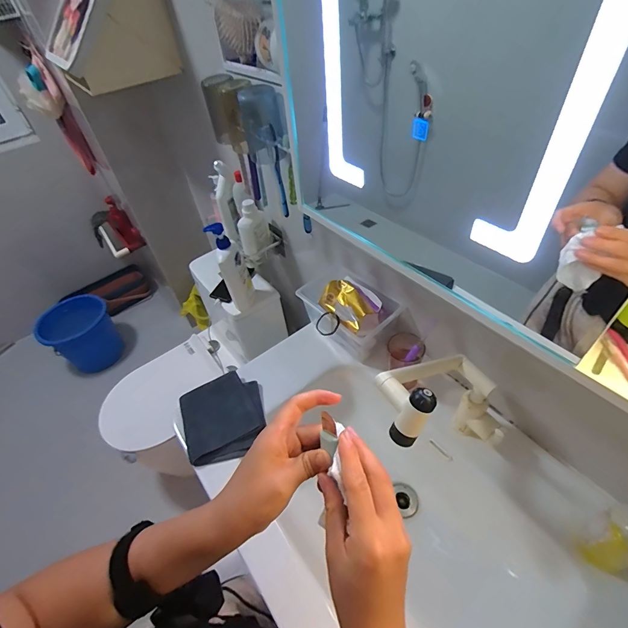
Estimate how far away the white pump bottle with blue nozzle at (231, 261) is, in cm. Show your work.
Edge pixels: (211, 223), (248, 309)
True span ≈ 26.6 cm
Span in pixels = √((248 - 211)² + (309 - 223)²) = 94 px
Focal length ≈ 350 px
Distance from the camera = focal length × true span / span in pixels = 350 × 26.6 / 94 = 99.0 cm
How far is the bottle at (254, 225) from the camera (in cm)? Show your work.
Edge pixels: (245, 199), (259, 256)
True span ≈ 16.7 cm
Span in pixels = √((259 - 245)² + (256 - 199)²) = 59 px
Distance from the camera = focal length × true span / span in pixels = 350 × 16.7 / 59 = 99.1 cm
